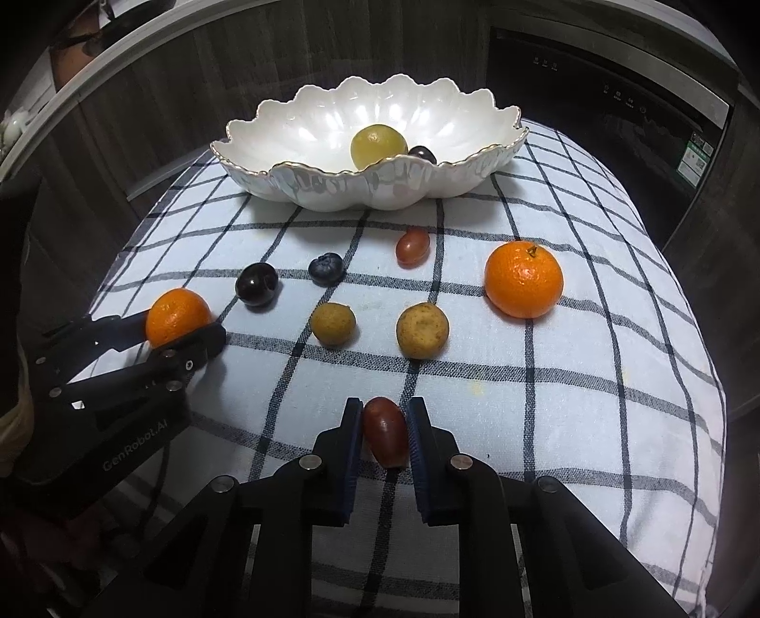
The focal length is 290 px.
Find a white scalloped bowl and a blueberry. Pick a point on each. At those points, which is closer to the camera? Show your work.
White scalloped bowl: pixel (473, 138), depth ≈ 24.6 cm
Blueberry: pixel (326, 269), depth ≈ 17.0 cm
Depths: 17.0 < 24.6
Closer: blueberry
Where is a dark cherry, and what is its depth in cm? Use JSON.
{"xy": [257, 282], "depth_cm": 15.8}
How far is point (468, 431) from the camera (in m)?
0.125
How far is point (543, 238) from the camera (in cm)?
19.1
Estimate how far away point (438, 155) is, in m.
0.257
